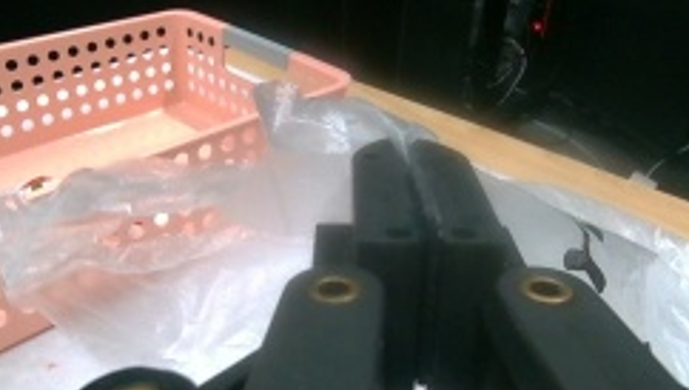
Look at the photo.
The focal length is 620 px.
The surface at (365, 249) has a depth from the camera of 8.0 cm.
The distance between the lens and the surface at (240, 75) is 48.2 cm.
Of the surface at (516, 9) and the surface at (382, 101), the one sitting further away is the surface at (516, 9).
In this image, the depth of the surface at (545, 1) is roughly 196.5 cm.
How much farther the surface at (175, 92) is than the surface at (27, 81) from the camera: 8.6 cm.
